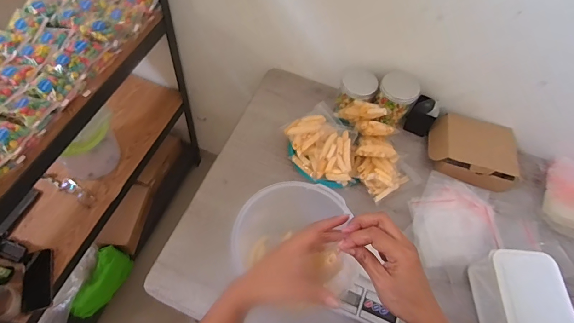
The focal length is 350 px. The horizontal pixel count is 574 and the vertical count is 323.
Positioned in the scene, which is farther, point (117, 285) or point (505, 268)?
point (117, 285)

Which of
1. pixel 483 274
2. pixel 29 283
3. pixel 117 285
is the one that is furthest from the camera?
pixel 117 285

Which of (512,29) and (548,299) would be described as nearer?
(548,299)

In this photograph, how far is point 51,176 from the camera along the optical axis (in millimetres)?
1076

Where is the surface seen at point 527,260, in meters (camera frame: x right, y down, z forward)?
(0.443, 0.185, 0.694)

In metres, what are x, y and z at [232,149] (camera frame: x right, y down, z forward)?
(-0.138, -0.029, 0.855)

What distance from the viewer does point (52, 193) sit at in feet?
3.42

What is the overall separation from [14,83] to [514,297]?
1.11 metres

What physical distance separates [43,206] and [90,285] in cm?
33.9

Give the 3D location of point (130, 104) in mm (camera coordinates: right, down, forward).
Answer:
(-564, -204, 1209)

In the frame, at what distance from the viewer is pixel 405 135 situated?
36.72 inches

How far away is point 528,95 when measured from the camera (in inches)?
35.21

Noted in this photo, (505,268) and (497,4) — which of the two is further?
(497,4)

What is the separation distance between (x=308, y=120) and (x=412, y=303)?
51.7 centimetres

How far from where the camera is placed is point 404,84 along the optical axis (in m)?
0.87

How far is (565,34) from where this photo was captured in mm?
712

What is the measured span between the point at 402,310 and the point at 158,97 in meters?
1.08

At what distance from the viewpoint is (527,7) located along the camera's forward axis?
72.5 cm

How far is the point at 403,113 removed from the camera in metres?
0.89

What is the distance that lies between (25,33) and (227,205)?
669 millimetres

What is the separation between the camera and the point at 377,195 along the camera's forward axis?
82.1 centimetres

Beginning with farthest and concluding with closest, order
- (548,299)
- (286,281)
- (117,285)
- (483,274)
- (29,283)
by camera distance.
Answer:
(117,285)
(29,283)
(483,274)
(548,299)
(286,281)

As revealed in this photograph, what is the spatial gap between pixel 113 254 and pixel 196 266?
26.51 inches
